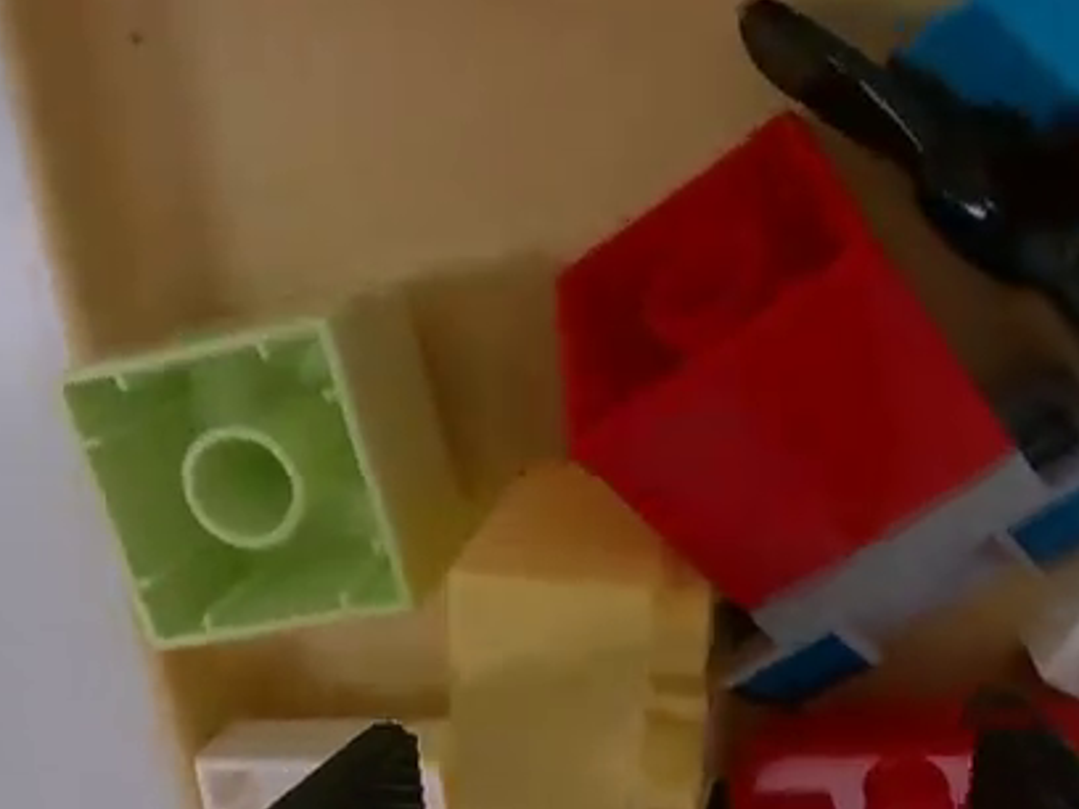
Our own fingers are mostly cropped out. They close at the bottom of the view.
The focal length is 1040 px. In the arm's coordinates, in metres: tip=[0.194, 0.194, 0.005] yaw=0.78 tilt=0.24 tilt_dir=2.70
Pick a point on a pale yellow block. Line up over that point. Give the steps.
Pale yellow block: pixel (554, 733)
Spot straight below the gripper: (708, 716)
Gap right in the image ≈ -0.016 m
Gap up in the image ≈ -0.001 m
Image right, in the arm's axes = (cos(yaw), sin(yaw)) = (cos(0.78), sin(0.78)) = (0.711, 0.703)
Image up, in the arm's axes = (-sin(yaw), cos(yaw)) = (-0.703, 0.711)
Move = gap right · image right + gap up · image up = -0.016 · (0.711, 0.703) + (-0.001) · (-0.703, 0.711) = (-0.011, -0.012) m
Target = tip + move = (0.194, 0.194) + (-0.011, -0.012) = (0.183, 0.182) m
Length of the move = √((-0.011)² + (-0.012)²) = 0.016 m
Lined up before the move (within 0.02 m)? 0.016 < 0.02, so yes
